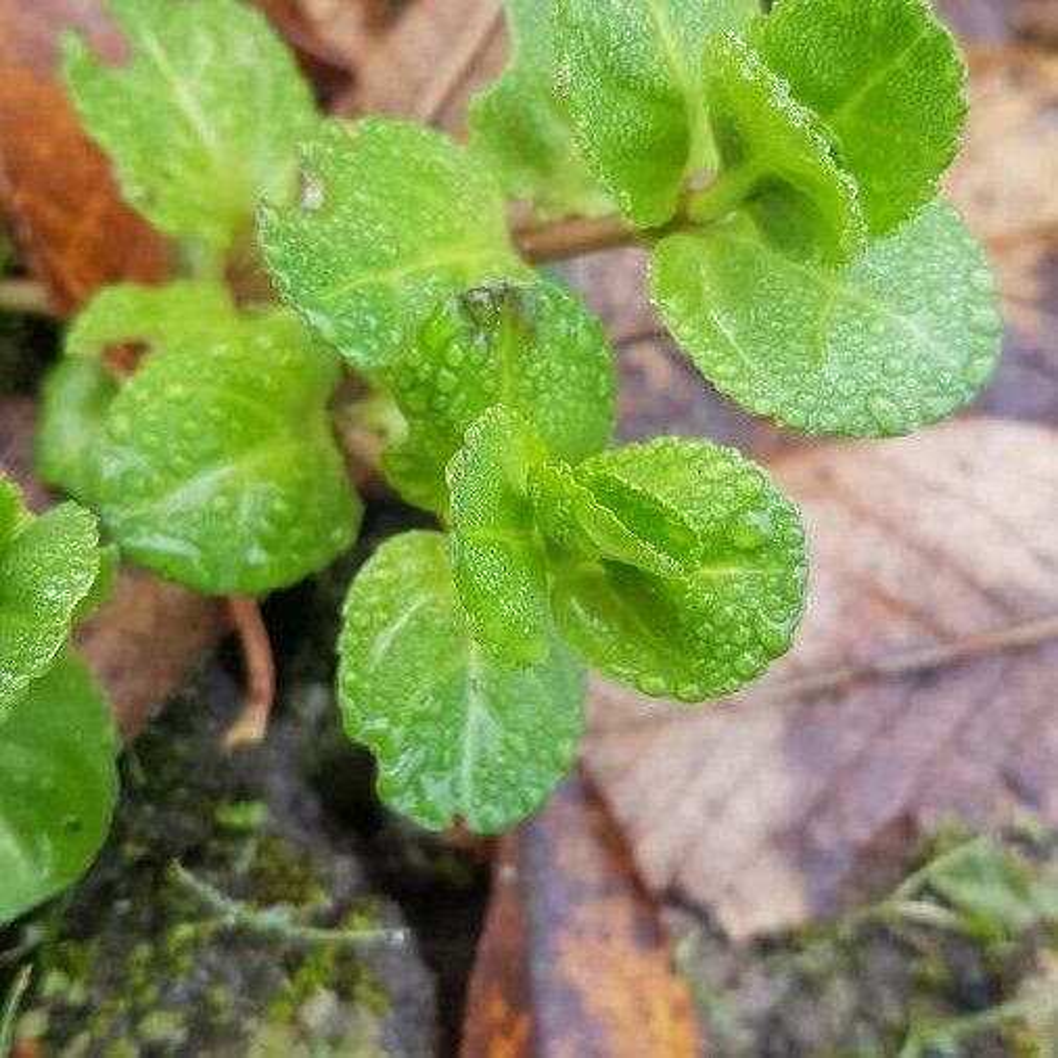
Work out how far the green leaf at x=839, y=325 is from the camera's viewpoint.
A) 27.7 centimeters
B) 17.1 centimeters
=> B
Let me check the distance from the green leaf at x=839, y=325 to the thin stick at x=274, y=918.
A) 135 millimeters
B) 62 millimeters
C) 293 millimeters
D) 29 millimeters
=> B
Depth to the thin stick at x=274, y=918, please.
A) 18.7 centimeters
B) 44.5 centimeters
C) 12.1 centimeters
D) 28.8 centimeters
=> A
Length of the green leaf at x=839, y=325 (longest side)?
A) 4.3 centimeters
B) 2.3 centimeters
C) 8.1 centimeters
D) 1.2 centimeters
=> B
